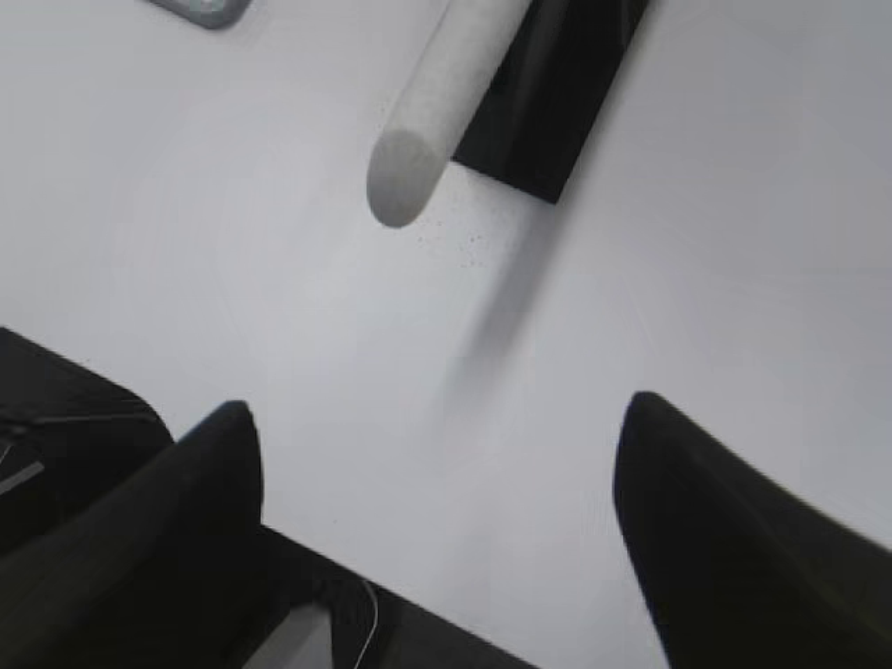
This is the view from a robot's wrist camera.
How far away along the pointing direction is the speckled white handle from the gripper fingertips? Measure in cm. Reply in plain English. The axial distance from the jaws to the speckled white handle is 7.8 centimeters.
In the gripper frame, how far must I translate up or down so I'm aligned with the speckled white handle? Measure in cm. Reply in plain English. The up/down move of the end effector in its own frame that lines it up with the speckled white handle is 4.7 centimeters up.
